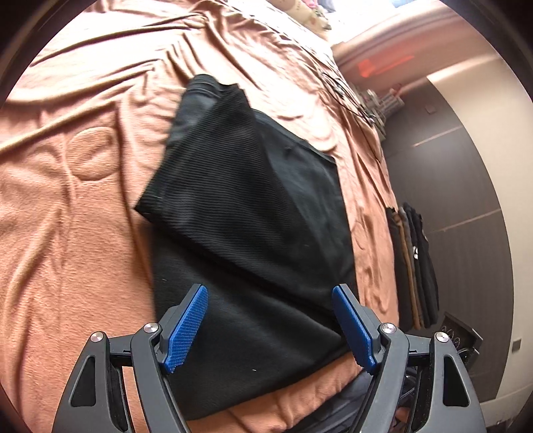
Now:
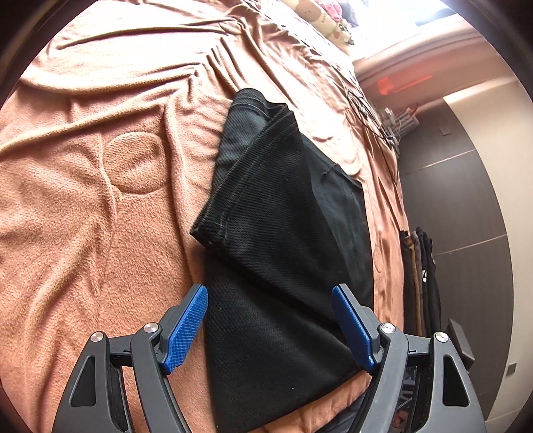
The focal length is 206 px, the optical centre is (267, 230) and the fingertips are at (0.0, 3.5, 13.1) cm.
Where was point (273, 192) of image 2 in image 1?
[221, 166]
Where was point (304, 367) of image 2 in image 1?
[269, 348]
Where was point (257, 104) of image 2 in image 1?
[208, 88]
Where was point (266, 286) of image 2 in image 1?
[214, 258]
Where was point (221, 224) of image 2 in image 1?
[161, 197]
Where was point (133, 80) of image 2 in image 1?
[93, 83]
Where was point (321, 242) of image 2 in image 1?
[281, 216]
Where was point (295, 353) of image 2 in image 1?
[256, 332]
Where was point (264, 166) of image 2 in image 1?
[210, 142]
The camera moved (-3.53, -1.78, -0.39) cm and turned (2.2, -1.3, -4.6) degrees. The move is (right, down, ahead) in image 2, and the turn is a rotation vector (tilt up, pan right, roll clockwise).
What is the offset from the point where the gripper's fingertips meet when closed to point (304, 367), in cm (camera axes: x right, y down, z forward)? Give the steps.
In image 1: (269, 348)
Lens distortion: too large to triangulate
Depth ≈ 15.3 cm
Right of the camera ≈ 3.4 cm
Down from the camera ≈ 12.3 cm
From the fingertips = (right, down, depth) − fingertips = (3.4, 12.3, 15.3) − (0.0, 3.5, 13.1) = (3.4, 8.8, 2.2) cm
If I closed now, would that point be between the fingertips? no
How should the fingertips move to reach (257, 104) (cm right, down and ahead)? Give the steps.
In image 1: (208, 88)
Lens distortion: too large to triangulate
Depth ≈ 19.1 cm
Right of the camera ≈ -1.1 cm
Down from the camera ≈ -13.6 cm
From the fingertips = (right, down, depth) − fingertips = (-1.1, -13.6, 19.1) − (0.0, 3.5, 13.1) = (-1.1, -17.1, 6.0) cm
If I closed now, would that point be between the fingertips? no
